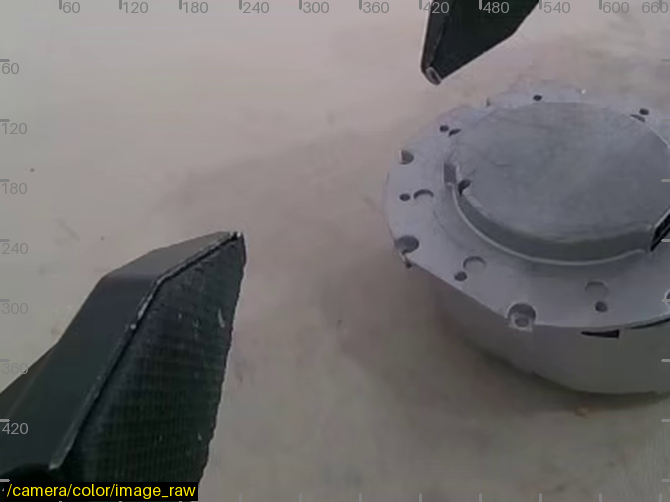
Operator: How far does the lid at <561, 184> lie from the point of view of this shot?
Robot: ~15.7 cm.
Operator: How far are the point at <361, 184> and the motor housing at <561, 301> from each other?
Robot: ~10.5 cm.
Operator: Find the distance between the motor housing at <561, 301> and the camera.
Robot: ~14.0 cm.
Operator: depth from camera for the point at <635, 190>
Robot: ~15.0 cm.
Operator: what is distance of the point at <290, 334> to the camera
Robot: ~19.3 cm.
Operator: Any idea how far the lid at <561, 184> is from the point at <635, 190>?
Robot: ~1.7 cm.
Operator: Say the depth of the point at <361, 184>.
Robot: ~23.2 cm.
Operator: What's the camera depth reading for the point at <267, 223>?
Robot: ~22.7 cm.
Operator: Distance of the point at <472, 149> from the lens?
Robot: ~17.2 cm.
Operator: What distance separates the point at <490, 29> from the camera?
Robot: ~17.9 cm.
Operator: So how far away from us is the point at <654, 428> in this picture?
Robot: ~15.0 cm.
